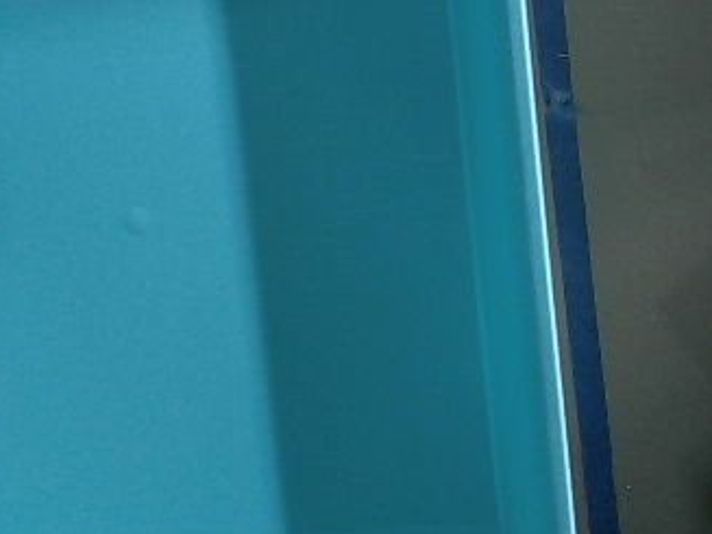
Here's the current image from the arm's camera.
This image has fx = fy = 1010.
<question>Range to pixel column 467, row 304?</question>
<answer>0.340 meters</answer>
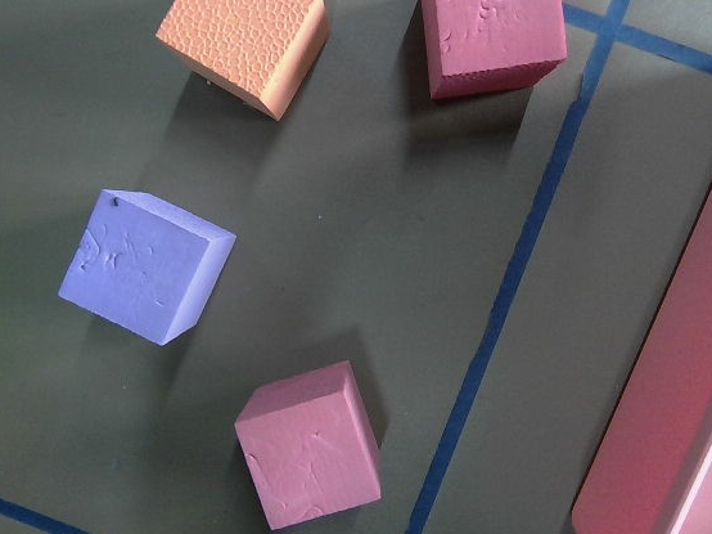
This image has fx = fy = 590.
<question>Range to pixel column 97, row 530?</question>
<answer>0.372 meters</answer>
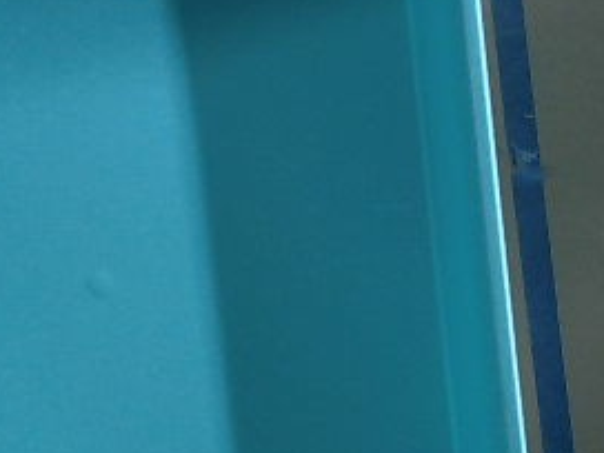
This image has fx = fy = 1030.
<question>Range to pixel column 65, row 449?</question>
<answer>0.351 meters</answer>
